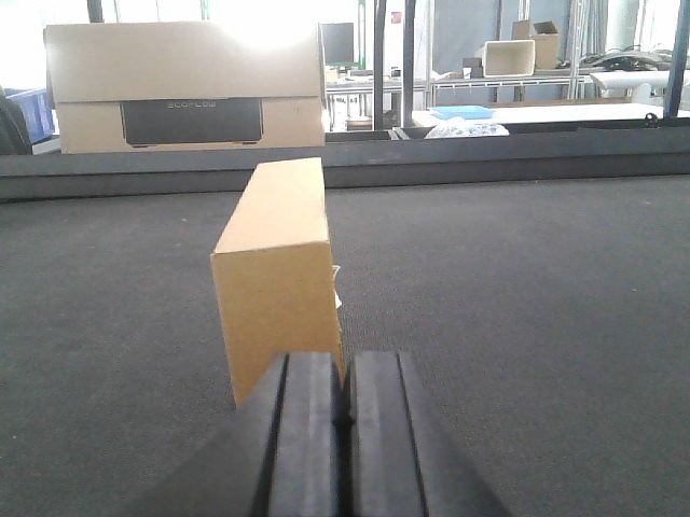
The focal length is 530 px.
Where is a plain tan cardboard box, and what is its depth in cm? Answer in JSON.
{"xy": [278, 275], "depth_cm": 24.5}
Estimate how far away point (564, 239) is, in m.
0.671
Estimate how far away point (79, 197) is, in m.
0.970
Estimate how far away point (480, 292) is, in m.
0.534
